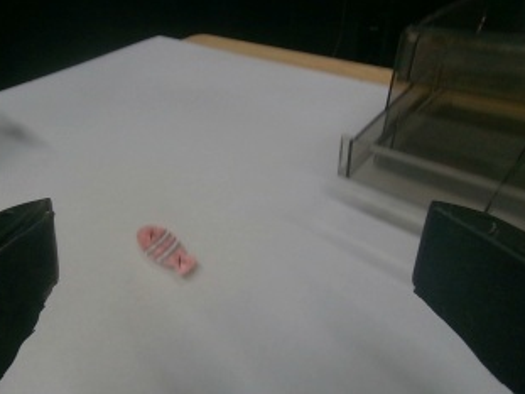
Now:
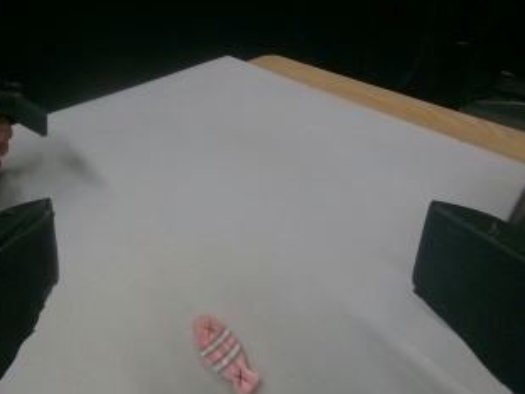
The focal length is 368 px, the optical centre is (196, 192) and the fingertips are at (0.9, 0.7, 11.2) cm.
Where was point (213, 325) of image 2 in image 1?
[154, 231]
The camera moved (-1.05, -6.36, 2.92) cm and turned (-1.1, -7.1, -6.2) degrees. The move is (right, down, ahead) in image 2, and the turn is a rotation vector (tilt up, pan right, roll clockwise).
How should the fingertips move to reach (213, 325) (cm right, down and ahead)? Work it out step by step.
In image 1: (154, 231)
Lens distortion: small
Without the rotation = (154, 231) rotated by (1.1, 7.1, 6.2) degrees = (196, 221)
Shift in y = 221 - 325 = -104 px
Pixels from centre = 221 - 192 = 29 px
Depth = (focal length · move down - pixels from centre · move ahead) / shift = (368 · (-6.36) - 29 · 2.92) / (-104) = (-2340.48 - 84.68) / (-104) = -2425.16 / (-104) = 23.3 cm
Right of the camera = (x - centre x) · depth / focal length = (213 - 196) · 23.3 / 368 = 1.1 cm
Down from the camera = (y - centre y) · depth / focal length = (325 - 192) · 23.3 / 368 = 8.4 cm
Offset = (right, down, depth) - fingertips = (1.1, 8.4, 23.3) - (0.9, 0.7, 11.2) = (0.2, 7.7, 12.1) cm
If I closed now, would that point be between the fingertips? no
